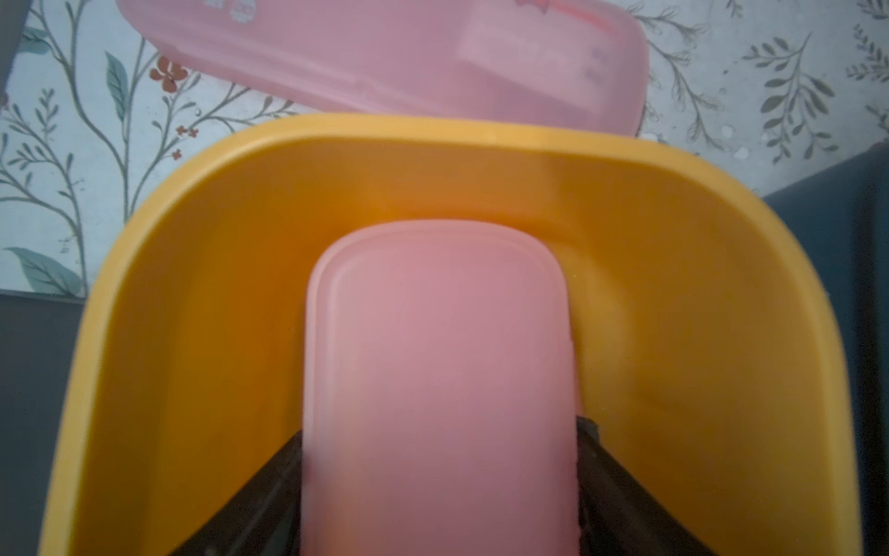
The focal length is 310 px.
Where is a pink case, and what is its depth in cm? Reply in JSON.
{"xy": [547, 62], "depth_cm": 13.2}
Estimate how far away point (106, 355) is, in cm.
6.4
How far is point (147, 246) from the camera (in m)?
0.067
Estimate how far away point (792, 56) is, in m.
0.157
